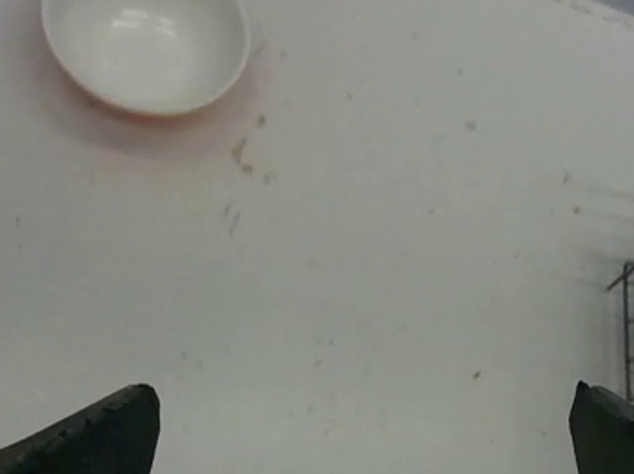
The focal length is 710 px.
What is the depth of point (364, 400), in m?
0.47
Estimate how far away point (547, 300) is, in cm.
53.5
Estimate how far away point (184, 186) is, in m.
0.45
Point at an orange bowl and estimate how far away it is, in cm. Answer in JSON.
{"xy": [146, 26], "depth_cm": 46.4}
